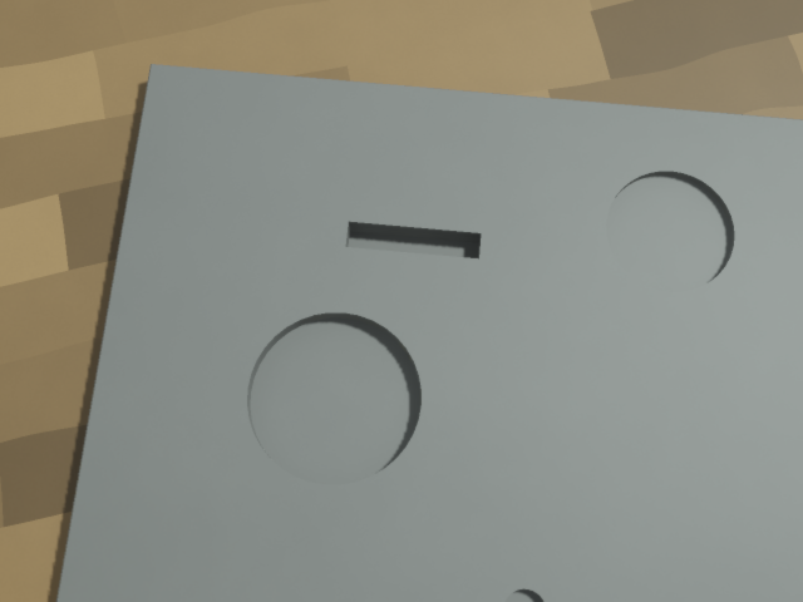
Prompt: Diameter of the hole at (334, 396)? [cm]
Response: ~4.9 centimetres

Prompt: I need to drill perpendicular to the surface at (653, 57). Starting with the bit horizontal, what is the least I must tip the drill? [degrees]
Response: ~90°

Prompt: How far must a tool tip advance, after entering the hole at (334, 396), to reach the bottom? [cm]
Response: ~0.6 centimetres

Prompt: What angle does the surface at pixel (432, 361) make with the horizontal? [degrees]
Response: ~0°

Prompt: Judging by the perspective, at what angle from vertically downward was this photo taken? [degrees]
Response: ~15°

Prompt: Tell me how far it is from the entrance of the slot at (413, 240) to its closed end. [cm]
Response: ~0.9 centimetres

